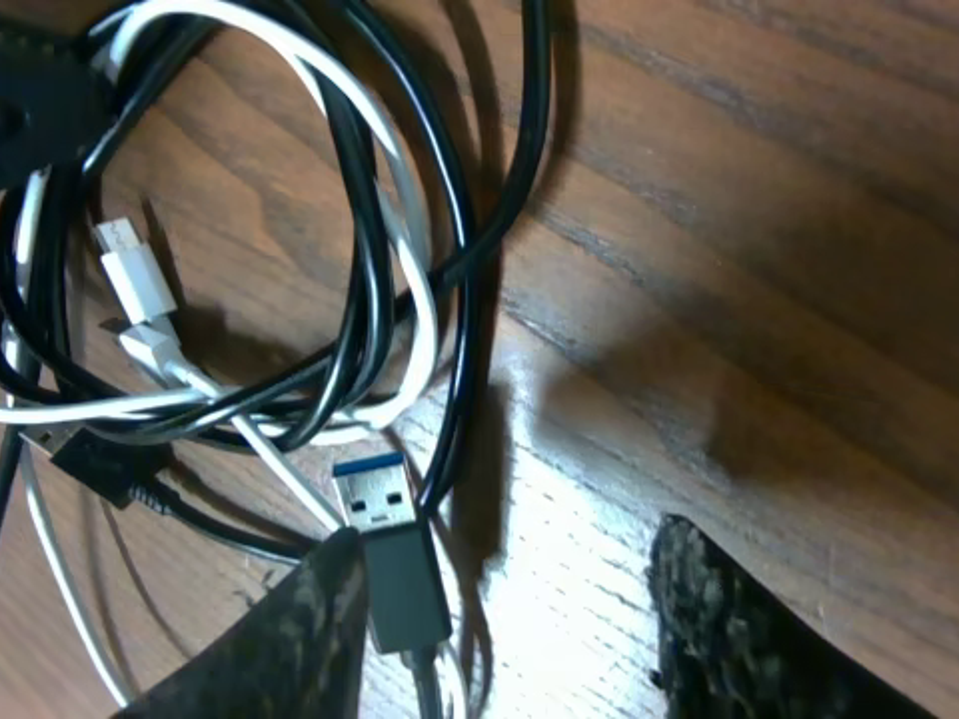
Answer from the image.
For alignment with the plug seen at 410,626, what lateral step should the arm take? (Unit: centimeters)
It comes to 1.5cm to the left.
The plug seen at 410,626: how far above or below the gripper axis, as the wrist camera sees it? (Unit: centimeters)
A correction of 1.9cm down.
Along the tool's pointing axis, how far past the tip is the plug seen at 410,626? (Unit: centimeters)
That'd be 1.1cm.
